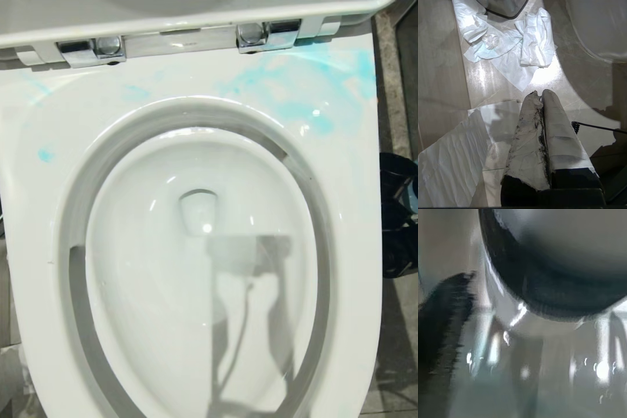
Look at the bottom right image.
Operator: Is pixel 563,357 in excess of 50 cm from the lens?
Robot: no
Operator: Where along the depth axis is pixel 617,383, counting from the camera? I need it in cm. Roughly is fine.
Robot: 24 cm
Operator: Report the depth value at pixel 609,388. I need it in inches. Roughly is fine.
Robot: 10 in
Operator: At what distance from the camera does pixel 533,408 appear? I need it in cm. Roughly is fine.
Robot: 24 cm
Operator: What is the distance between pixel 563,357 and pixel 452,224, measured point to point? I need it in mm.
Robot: 124 mm
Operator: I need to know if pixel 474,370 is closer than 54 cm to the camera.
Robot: yes
